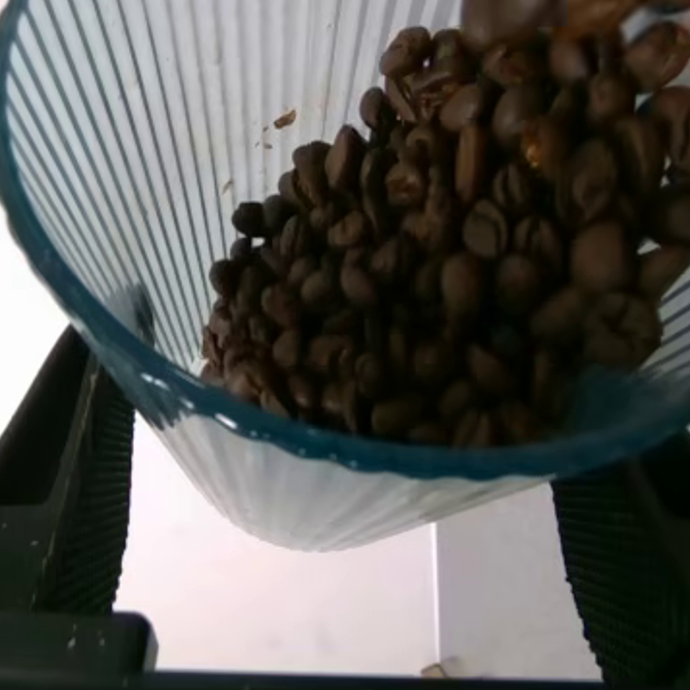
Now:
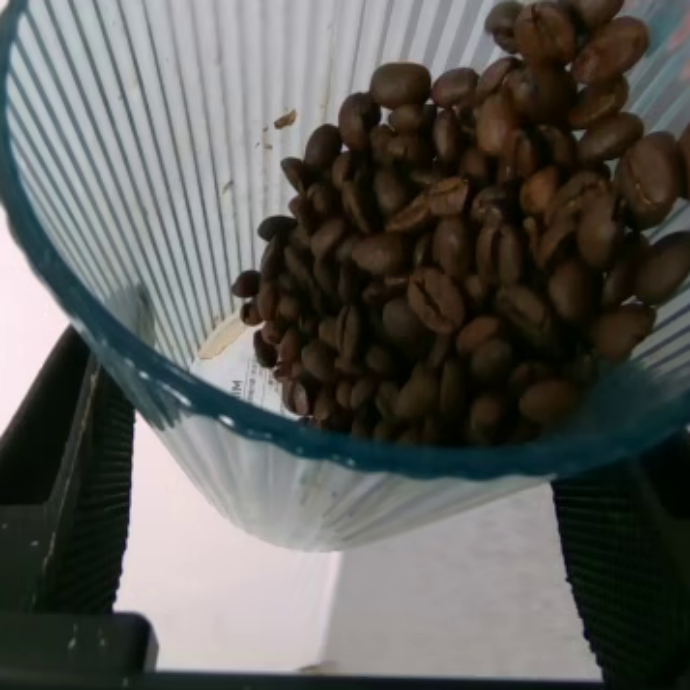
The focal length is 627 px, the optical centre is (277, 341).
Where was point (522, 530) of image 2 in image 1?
hidden
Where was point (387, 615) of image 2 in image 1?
[490, 606]
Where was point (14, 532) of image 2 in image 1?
on the gripper
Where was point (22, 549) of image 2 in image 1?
on the gripper
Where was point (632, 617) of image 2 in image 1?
on the gripper
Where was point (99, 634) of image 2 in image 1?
on the gripper
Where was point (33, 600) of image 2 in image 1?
on the gripper
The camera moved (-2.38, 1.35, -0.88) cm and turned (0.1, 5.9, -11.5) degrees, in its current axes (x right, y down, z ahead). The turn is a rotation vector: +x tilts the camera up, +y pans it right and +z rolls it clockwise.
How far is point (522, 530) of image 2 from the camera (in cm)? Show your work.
Match in image 1: hidden, so can't triangulate
Estimated depth ≈ 38.6 cm
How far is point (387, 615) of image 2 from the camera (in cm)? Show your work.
Match in image 1: (490, 606)
Lens distortion: small
With the camera's turn undone = (490, 606) rotated by (-0.1, -5.9, 11.5) degrees = (366, 631)
Parallax in x = 366 − 387 = -21 px
Pixels from centre = 366 − 277 = 89 px
Depth = (focal length × move right − pixels from centre × move ahead) / parallax = (627 × (-2.38) − 89 × (-0.88)) / (-21) = (-1492.26 − (-78.32)) / (-21) = -1413.94 / (-21) = 67.3 cm
